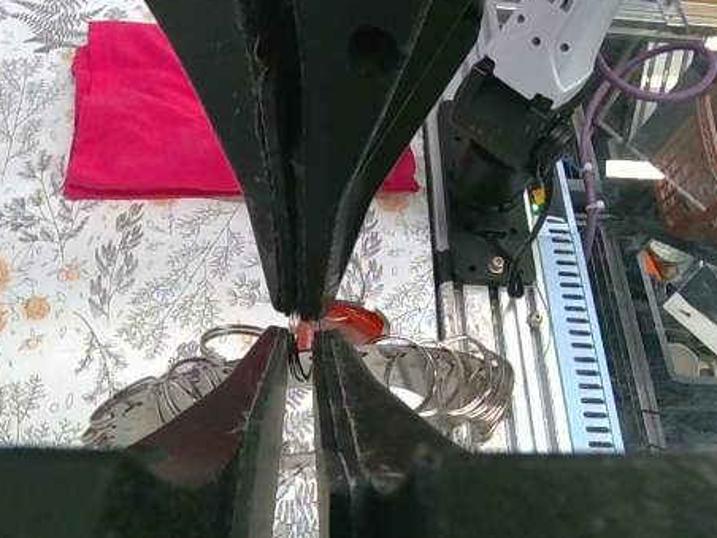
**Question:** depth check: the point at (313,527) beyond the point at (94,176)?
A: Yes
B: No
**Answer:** B

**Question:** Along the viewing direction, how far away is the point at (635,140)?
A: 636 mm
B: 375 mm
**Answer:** A

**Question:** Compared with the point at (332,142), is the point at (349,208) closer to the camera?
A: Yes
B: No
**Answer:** B

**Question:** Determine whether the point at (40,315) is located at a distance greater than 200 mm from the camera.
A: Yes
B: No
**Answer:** A

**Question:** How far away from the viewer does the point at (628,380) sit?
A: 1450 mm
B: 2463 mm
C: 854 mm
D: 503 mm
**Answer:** D

